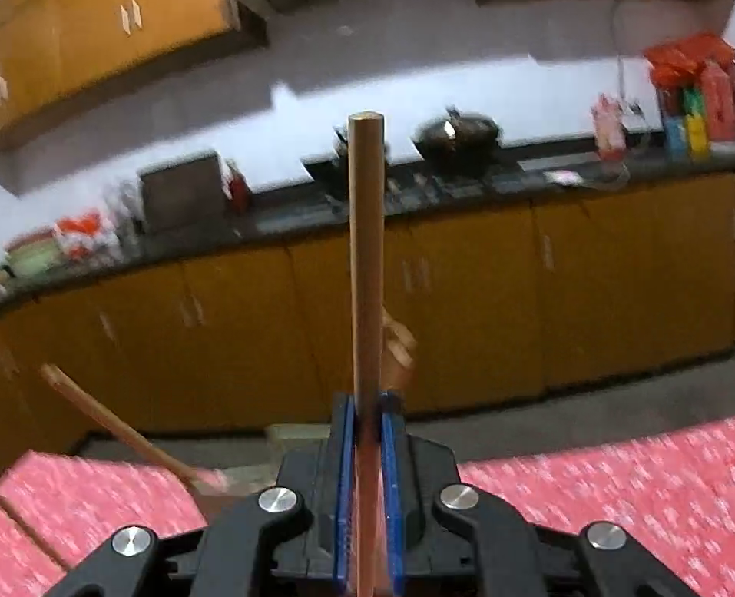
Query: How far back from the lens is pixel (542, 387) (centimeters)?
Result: 154.3
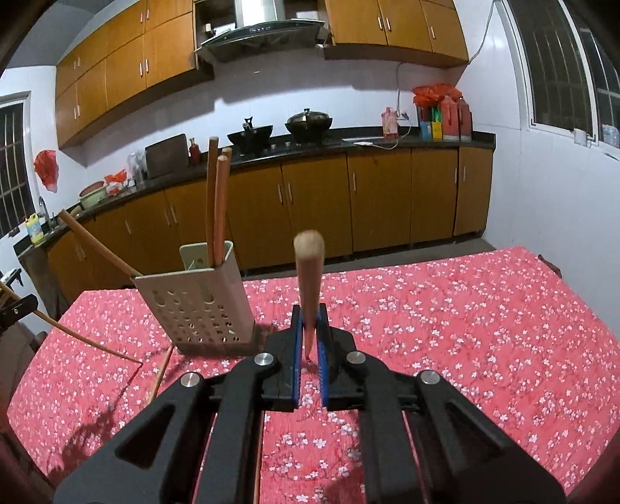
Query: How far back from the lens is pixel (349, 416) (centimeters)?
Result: 20.8
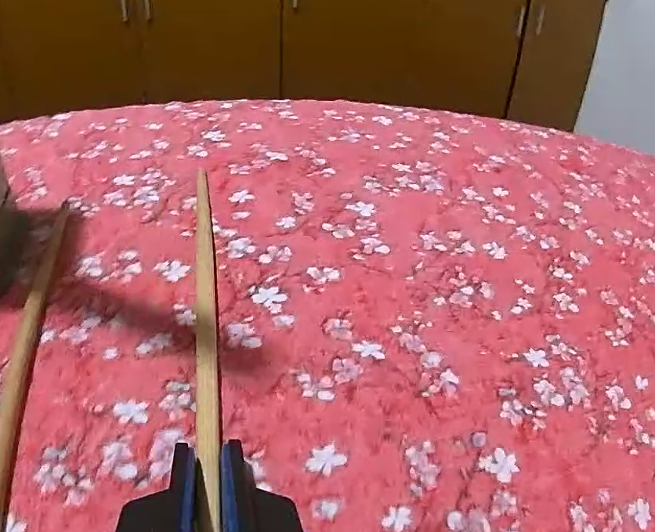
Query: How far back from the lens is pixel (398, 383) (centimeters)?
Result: 15.5
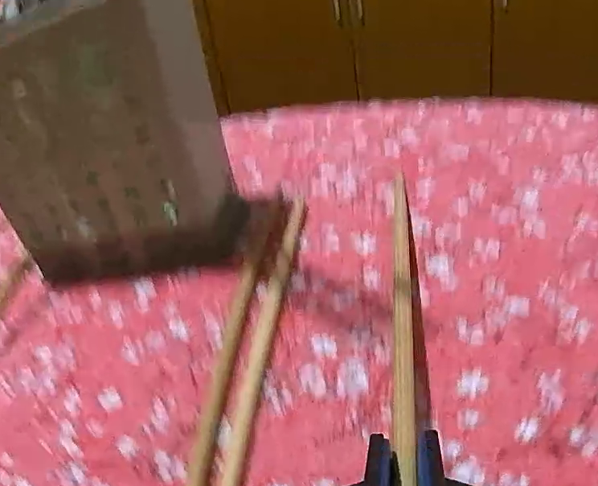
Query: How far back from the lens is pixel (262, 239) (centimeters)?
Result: 25.9
